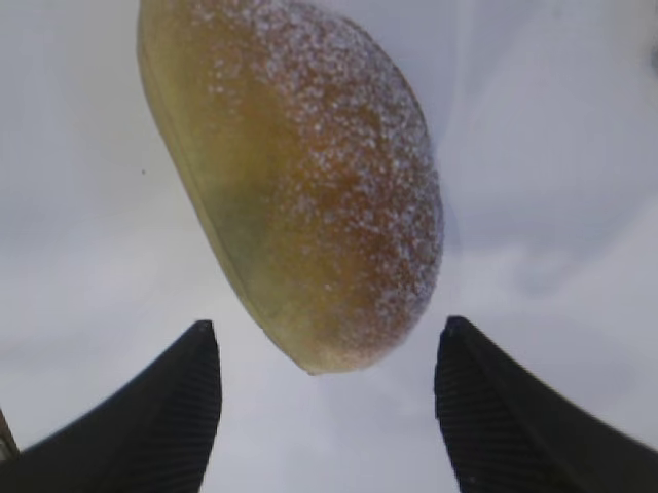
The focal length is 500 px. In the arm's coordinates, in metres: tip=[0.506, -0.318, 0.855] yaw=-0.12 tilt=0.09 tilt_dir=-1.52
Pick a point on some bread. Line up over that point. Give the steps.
Bread: pixel (308, 195)
Going straight down, the gripper lands at: (325, 327)
Offset right in the image: about -0.003 m
Offset up in the image: about 0.036 m
Image right, in the arm's axes = (cos(yaw), sin(yaw)) = (cos(-0.12), sin(-0.12)) = (0.993, -0.120)
Image up, in the arm's axes = (-sin(yaw), cos(yaw)) = (0.120, 0.993)
Move = offset right * image right + offset up * image up = -0.003 * (0.993, -0.120) + 0.036 * (0.120, 0.993) = (0.001, 0.036) m
New position = tip + move = (0.506, -0.318) + (0.001, 0.036) = (0.507, -0.282) m
Distance to move = sqrt(0.001^2 + 0.036^2) = 0.036 m
Lined up already (within 0.02 m)? 0.036 >= 0.02, so no
